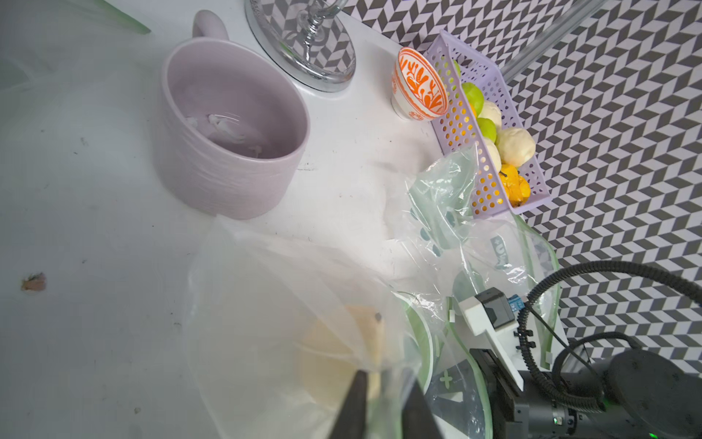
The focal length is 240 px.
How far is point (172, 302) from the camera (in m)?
0.18
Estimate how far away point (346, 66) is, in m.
0.35
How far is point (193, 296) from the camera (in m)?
0.19
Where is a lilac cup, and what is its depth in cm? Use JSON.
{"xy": [232, 121], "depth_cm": 22.3}
